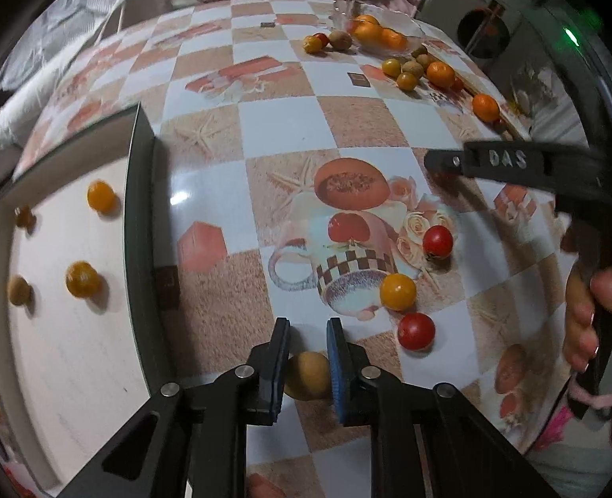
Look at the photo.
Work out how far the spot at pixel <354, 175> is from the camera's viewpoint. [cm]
around 16.1 cm
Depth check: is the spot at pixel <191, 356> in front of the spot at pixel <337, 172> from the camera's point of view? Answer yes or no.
yes
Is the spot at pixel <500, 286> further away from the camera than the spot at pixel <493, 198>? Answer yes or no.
no
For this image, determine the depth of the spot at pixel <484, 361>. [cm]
around 13.4 cm
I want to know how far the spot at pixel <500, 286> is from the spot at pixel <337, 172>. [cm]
around 16.3 cm
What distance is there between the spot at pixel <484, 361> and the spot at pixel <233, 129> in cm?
around 25.7 cm
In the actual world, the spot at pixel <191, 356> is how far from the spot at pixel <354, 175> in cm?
around 15.3 cm
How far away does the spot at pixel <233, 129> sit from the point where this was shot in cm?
around 16.1 cm
